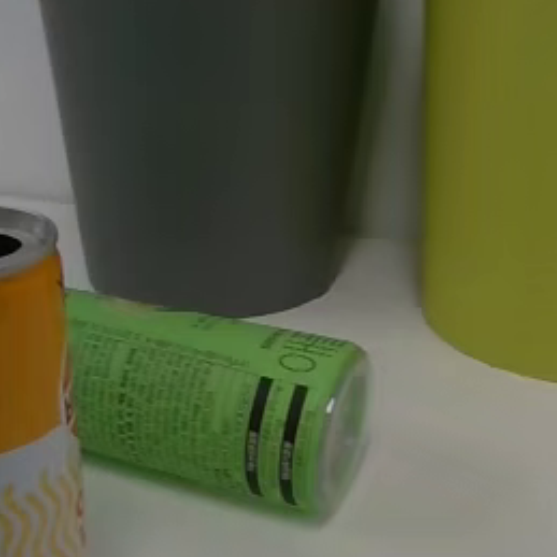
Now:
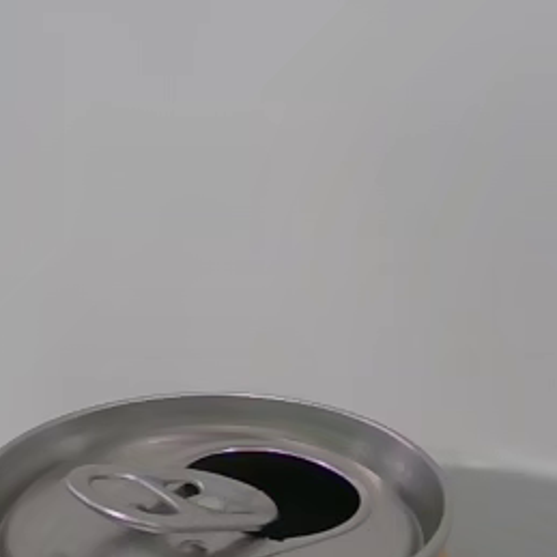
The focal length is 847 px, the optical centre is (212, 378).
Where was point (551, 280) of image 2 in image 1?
out of view
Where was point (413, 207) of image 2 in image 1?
out of view
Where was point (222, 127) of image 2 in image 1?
out of view
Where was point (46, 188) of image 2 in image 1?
out of view
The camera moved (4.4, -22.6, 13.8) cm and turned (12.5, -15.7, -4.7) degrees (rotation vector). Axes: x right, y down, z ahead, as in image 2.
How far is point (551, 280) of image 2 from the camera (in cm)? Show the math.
Match in image 1: out of view, so can't triangulate
Depth ≈ 36.1 cm
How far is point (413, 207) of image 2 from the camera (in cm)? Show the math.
Match in image 1: out of view, so can't triangulate
Depth ≈ 38.9 cm
